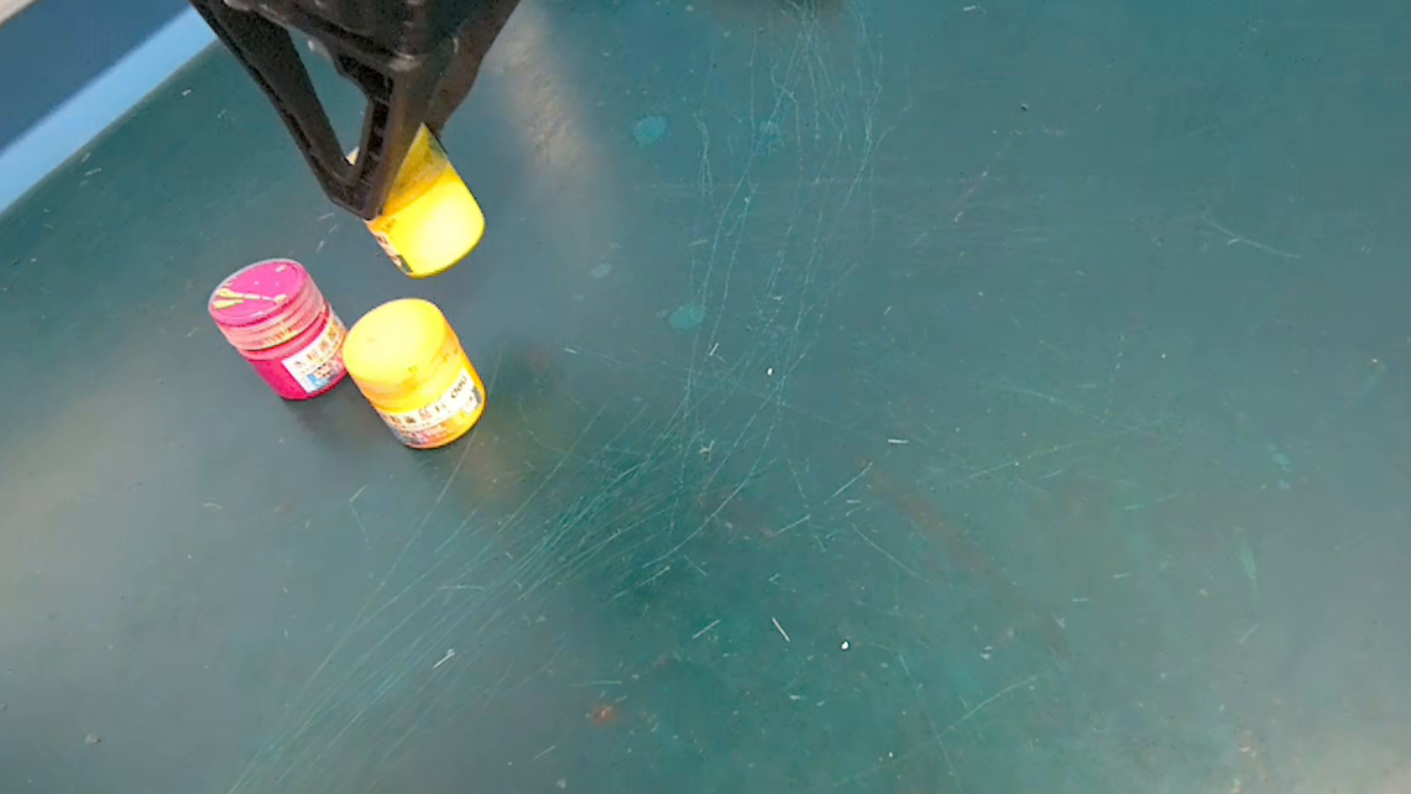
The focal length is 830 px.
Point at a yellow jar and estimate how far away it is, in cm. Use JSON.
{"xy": [406, 362], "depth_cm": 24.7}
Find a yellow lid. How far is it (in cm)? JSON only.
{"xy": [430, 229], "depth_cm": 25.2}
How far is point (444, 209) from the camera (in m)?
0.252
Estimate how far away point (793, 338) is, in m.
0.275
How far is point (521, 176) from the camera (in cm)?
34.6
